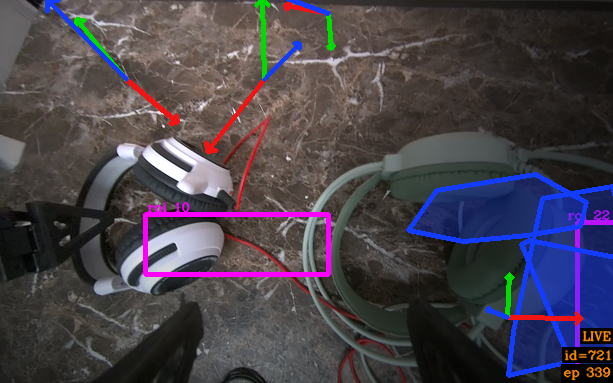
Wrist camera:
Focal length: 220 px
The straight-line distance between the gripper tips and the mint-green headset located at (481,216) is 22 cm.
